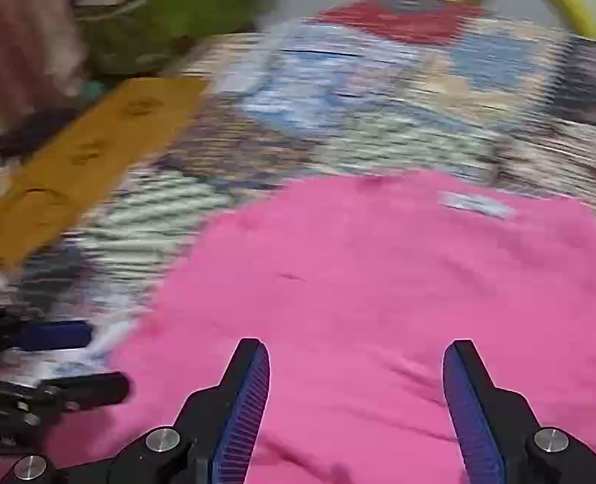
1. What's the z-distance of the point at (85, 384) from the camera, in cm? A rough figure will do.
21 centimetres
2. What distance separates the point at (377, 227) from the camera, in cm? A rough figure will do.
32 centimetres
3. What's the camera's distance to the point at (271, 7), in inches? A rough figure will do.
64 inches
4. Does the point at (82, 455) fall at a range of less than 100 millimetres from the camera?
no
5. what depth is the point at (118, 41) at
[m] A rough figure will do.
1.49 metres
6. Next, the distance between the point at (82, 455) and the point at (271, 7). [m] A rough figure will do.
1.72 metres
